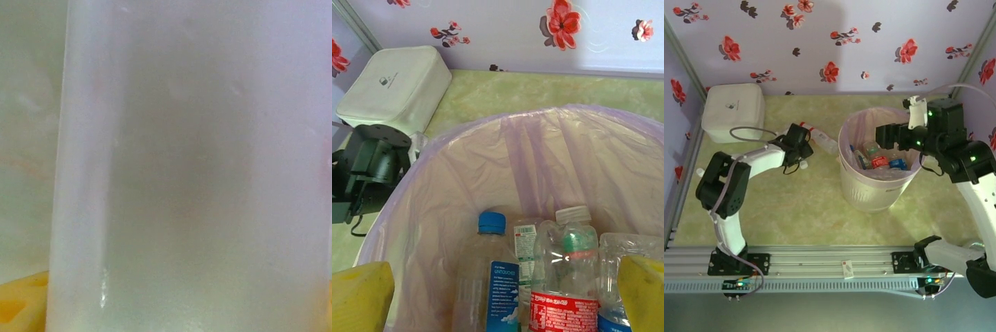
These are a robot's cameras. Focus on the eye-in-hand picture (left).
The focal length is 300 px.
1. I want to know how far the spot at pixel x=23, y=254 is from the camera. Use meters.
~0.110 m
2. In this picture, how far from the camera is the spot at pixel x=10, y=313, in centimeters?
~7.1 cm
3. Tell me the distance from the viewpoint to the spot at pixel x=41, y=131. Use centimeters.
~11.4 cm
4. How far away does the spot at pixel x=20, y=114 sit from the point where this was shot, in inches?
~4.4 in
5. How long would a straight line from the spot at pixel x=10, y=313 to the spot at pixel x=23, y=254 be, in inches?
~1.7 in
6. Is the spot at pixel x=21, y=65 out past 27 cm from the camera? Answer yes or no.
no
